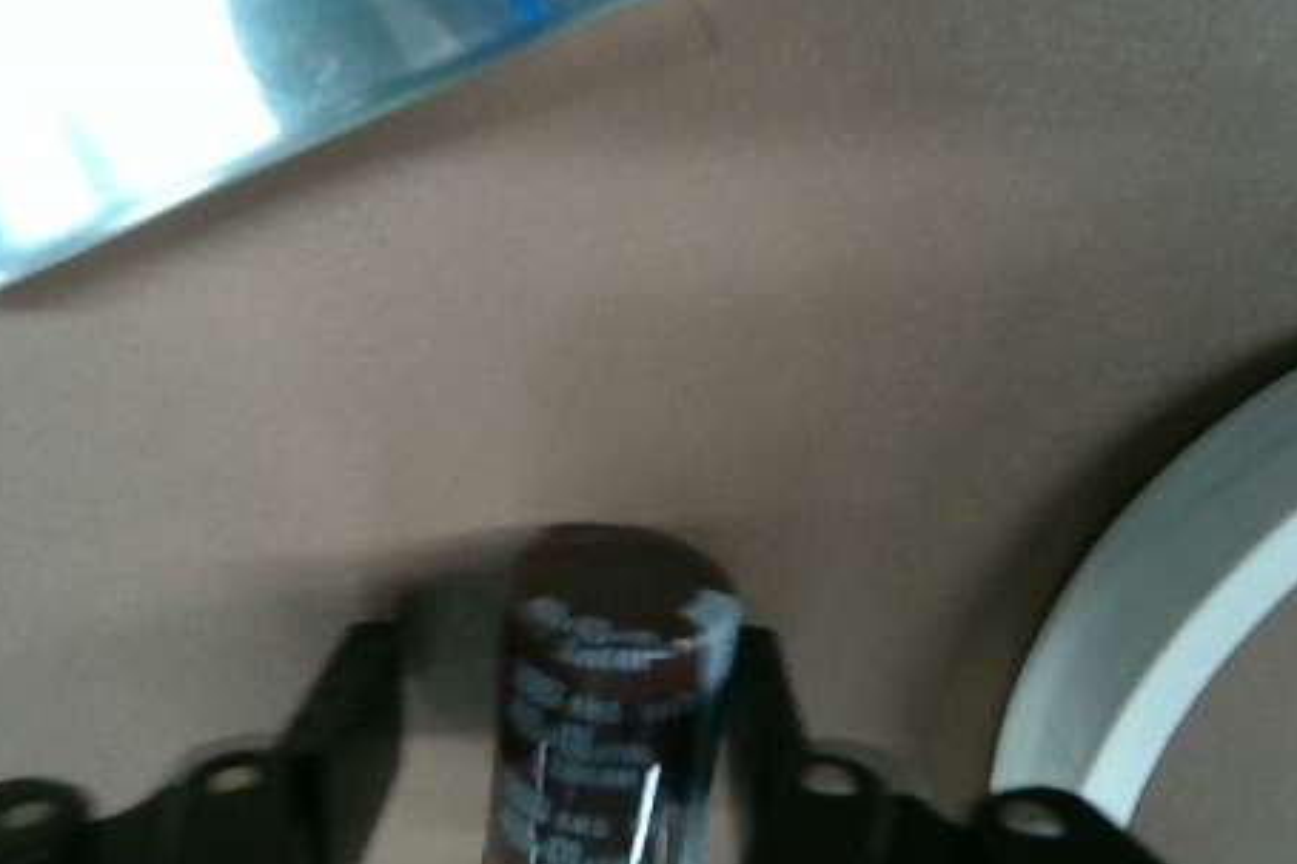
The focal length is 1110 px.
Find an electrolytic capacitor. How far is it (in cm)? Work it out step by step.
Pixel: (611, 734)
Endpoints: (496, 731), (717, 752)
Size in pixels = sqrt((717 - 496)^2 + (752 - 731)^2) = 222 px
Physical size ≈ 2.8 cm
Distance = focal length * physical size / size in pixels = 1110 * 2.8 / 222 = 14.0 cm
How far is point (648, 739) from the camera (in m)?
0.130
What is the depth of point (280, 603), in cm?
15.6
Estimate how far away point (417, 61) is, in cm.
9.9
